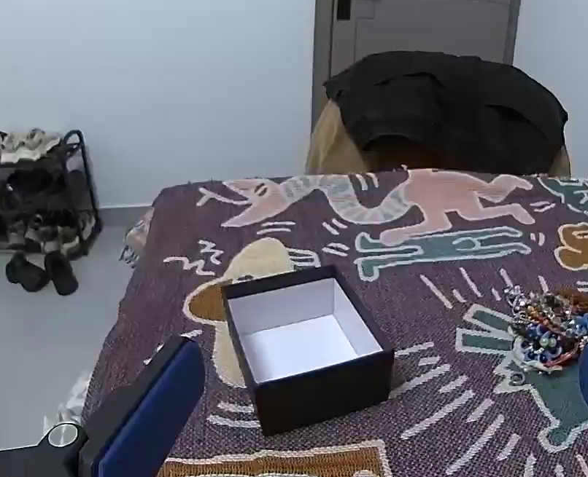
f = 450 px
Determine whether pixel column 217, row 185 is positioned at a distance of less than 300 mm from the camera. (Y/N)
N
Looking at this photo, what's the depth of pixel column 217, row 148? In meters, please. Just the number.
1.910
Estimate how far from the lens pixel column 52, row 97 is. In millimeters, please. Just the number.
1713
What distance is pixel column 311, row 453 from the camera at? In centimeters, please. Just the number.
29.8
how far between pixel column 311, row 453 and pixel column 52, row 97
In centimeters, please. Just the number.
193.8
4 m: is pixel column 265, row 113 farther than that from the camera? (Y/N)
N
